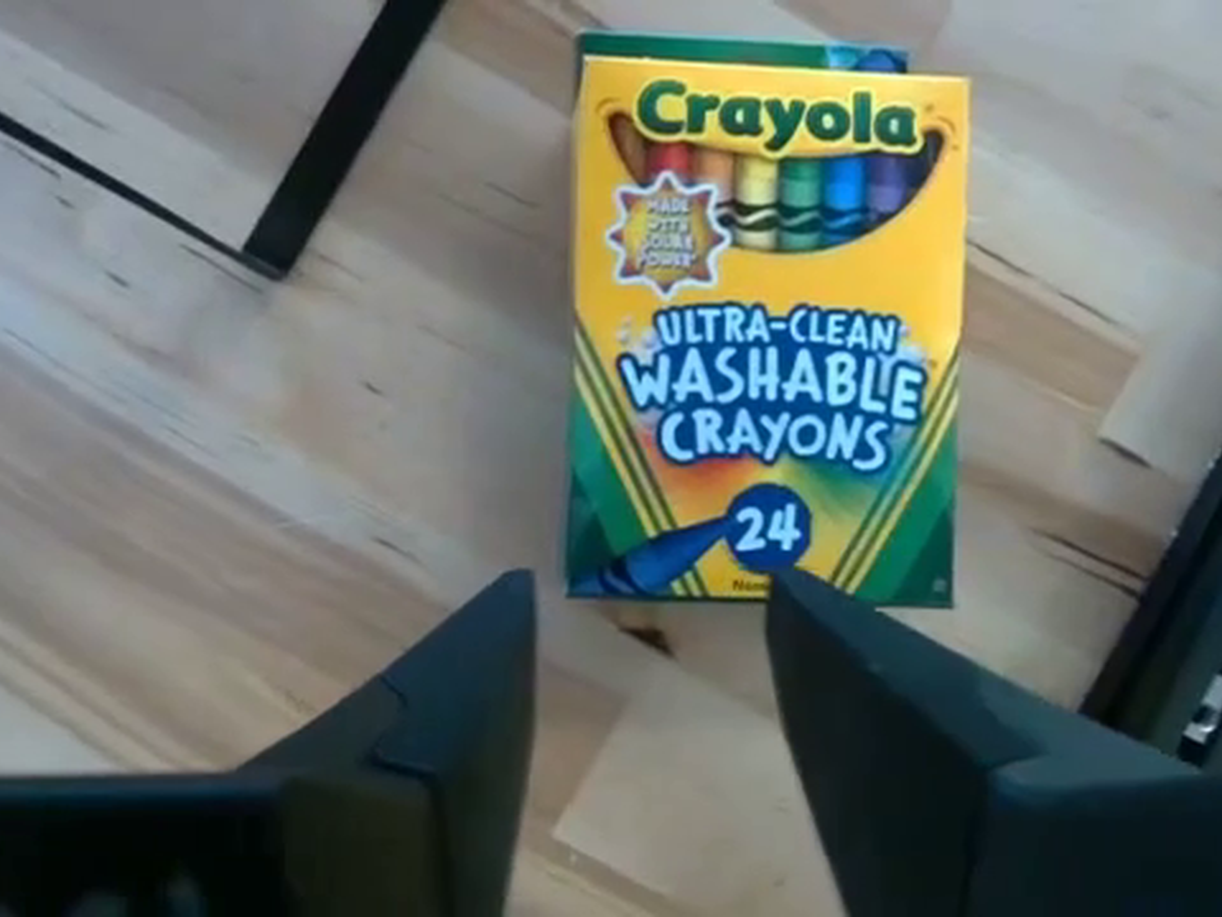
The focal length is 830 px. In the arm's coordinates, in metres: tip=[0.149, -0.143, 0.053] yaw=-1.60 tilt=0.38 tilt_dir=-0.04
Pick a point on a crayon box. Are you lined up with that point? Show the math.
Crayon box: pixel (767, 324)
Where the gripper would land: (643, 572)
Gap right in the image ≈ 0.023 m
Gap up in the image ≈ 0.045 m
Image right, in the arm's axes = (cos(yaw), sin(yaw)) = (cos(-1.60), sin(-1.60)) = (-0.029, -1.000)
Image up, in the arm's axes = (-sin(yaw), cos(yaw)) = (1.000, -0.029)
Move = gap right × image right + gap up × image up = 0.023 × (-0.029, -1.000) + 0.045 × (1.000, -0.029) = (0.044, -0.024) m
Goal = tip + move = (0.149, -0.143) + (0.044, -0.024) = (0.193, -0.167) m
Length of the move = √(0.044² + (-0.024)²) = 0.050 m
Lined up (within 0.02 m)? 0.050 ≥ 0.02, so no
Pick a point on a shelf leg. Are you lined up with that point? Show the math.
Shelf leg: pixel (344, 133)
Where the gripper would land: (643, 572)
Gap right in the image ≈ -0.062 m
Gap up in the image ≈ 0.091 m
Image right, in the arm's axes = (cos(yaw), sin(yaw)) = (cos(-1.60), sin(-1.60)) = (-0.029, -1.000)
Image up, in the arm's axes = (-sin(yaw), cos(yaw)) = (1.000, -0.029)
Move = gap right × image right + gap up × image up = -0.062 × (-0.029, -1.000) + 0.091 × (1.000, -0.029) = (0.093, 0.059) m
Goal = tip + move = (0.149, -0.143) + (0.093, 0.059) = (0.242, -0.084) m
Length of the move = √(0.093² + 0.059²) = 0.110 m
Lined up (within 0.02 m)? 0.110 ≥ 0.02, so no
